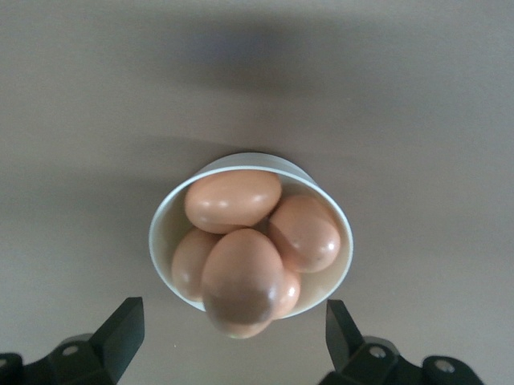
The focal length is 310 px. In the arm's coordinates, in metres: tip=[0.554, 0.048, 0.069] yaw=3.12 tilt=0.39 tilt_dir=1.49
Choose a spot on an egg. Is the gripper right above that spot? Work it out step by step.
Egg: pixel (242, 280)
Going straight down, the gripper lands at: (238, 306)
Error right in the picture ≈ 0.002 m
Error up in the picture ≈ 0.013 m
Picture right, in the arm's axes = (cos(yaw), sin(yaw)) = (cos(3.12), sin(3.12)) = (-1.000, 0.022)
Picture up, in the arm's axes = (-sin(yaw), cos(yaw)) = (-0.022, -1.000)
Move = error right × picture right + error up × picture up = 0.002 × (-1.000, 0.022) + 0.013 × (-0.022, -1.000) = (-0.002, -0.013) m
New position = tip + move = (0.554, 0.048) + (-0.002, -0.013) = (0.552, 0.035) m
Length of the move = √((-0.002)² + (-0.013)²) = 0.013 m
Lined up (within 0.02 m)? 0.013 < 0.02, so yes
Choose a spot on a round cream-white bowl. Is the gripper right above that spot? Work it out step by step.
Round cream-white bowl: pixel (164, 233)
Going straight down, the gripper lands at: (238, 306)
Error right in the picture ≈ -0.048 m
Error up in the picture ≈ 0.018 m
Picture right, in the arm's axes = (cos(yaw), sin(yaw)) = (cos(3.12), sin(3.12)) = (-1.000, 0.022)
Picture up, in the arm's axes = (-sin(yaw), cos(yaw)) = (-0.022, -1.000)
Move = error right × picture right + error up × picture up = -0.048 × (-1.000, 0.022) + 0.018 × (-0.022, -1.000) = (0.048, -0.019) m
New position = tip + move = (0.554, 0.048) + (0.048, -0.019) = (0.602, 0.029) m
Length of the move = √(0.048² + (-0.019)²) = 0.052 m
Lined up (within 0.02 m)? 0.052 ≥ 0.02, so no
